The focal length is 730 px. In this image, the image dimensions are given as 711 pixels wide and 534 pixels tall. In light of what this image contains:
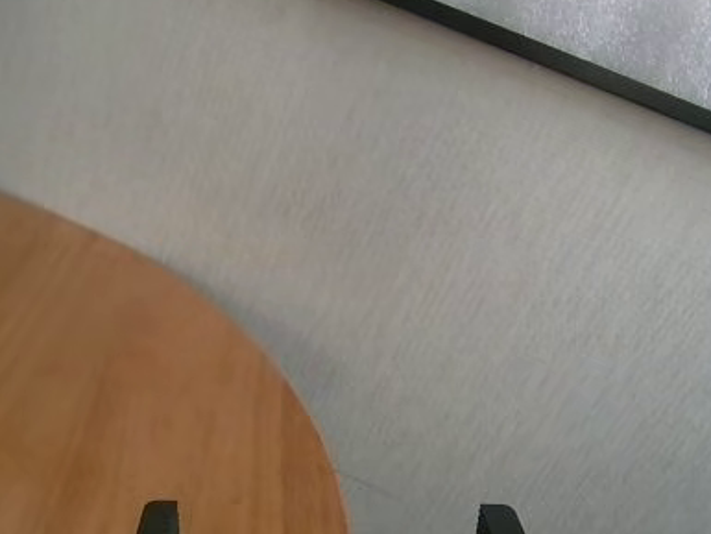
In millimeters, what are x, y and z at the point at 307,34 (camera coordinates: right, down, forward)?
(-34, -158, 511)

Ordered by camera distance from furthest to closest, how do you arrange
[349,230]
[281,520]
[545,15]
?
[349,230]
[545,15]
[281,520]

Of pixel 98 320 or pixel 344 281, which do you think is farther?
pixel 344 281

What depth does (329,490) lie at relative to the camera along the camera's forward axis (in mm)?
401

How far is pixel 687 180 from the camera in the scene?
500 millimetres

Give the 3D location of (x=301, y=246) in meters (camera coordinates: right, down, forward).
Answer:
(-0.042, -0.015, 0.559)

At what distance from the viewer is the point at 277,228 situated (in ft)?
1.829

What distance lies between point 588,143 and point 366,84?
0.498ft

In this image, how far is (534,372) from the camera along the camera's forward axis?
1.836 ft

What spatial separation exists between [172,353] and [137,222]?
0.508 feet

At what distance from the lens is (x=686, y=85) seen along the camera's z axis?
461mm

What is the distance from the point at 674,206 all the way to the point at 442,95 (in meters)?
0.170

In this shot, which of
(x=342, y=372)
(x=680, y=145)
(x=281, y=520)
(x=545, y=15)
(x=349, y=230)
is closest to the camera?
(x=281, y=520)

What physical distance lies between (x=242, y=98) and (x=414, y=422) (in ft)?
0.932

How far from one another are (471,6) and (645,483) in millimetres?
375

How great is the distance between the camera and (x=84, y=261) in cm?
52.9

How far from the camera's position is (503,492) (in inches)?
23.45

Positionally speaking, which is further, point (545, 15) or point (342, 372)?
point (342, 372)

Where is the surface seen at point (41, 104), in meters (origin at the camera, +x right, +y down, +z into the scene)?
(-0.245, -0.127, 0.557)

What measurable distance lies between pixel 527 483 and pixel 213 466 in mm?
307

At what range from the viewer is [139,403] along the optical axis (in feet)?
1.330

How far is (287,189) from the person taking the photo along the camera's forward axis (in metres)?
0.547

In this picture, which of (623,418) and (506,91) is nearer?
(506,91)
